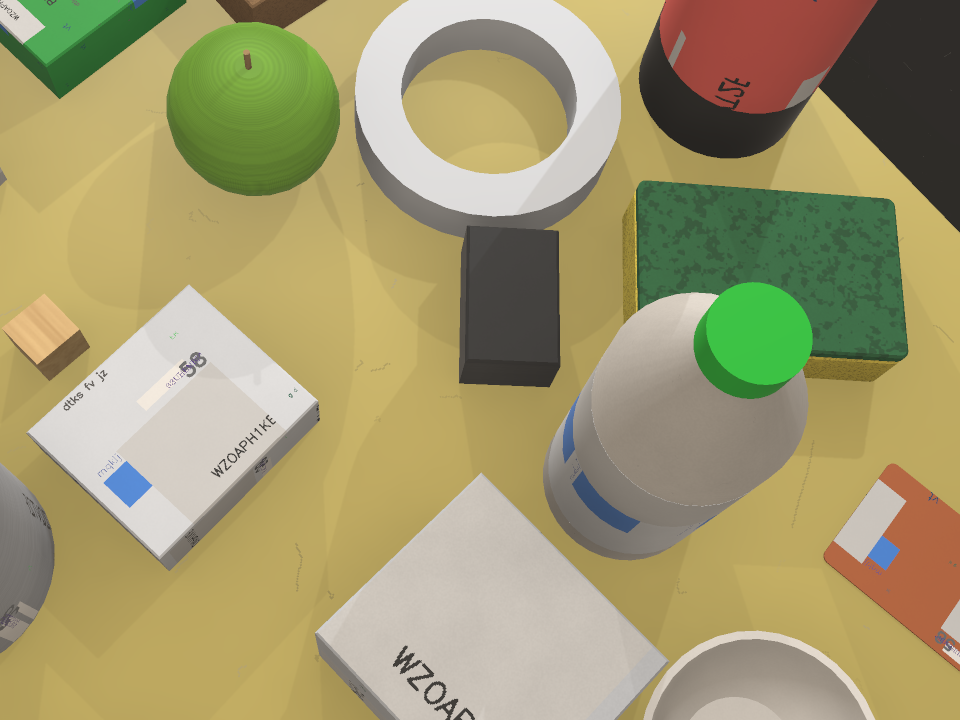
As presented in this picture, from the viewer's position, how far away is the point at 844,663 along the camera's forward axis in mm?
481

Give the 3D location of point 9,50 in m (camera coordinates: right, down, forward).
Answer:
(-0.205, -0.135, 0.528)

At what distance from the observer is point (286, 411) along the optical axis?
0.462 m

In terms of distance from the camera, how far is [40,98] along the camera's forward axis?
52.4 cm

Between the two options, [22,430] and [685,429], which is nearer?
[685,429]

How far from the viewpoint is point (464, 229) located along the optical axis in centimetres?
51.5

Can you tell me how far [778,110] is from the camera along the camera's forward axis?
20.20 inches

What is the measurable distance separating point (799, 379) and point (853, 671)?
0.545ft

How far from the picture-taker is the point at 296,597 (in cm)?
46.7

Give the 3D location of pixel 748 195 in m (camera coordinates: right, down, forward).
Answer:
(0.112, -0.069, 0.506)

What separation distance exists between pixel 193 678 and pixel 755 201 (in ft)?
0.964

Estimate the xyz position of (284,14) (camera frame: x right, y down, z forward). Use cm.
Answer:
(-8.7, -15.3, 53.8)

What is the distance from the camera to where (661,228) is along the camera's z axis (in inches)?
19.58

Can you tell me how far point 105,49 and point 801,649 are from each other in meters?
0.377

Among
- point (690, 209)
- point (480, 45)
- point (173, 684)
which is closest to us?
point (173, 684)

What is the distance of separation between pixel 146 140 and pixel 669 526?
27.9 centimetres

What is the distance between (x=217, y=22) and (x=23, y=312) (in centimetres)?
16.4

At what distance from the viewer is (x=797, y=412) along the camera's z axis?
1.218 feet

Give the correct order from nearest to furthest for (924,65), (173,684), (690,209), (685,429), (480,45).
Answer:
(685,429), (173,684), (690,209), (480,45), (924,65)

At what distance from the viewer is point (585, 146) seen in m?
0.517

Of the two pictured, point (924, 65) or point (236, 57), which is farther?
point (924, 65)

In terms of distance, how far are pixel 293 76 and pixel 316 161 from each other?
0.036 meters

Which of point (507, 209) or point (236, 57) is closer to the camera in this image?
point (236, 57)
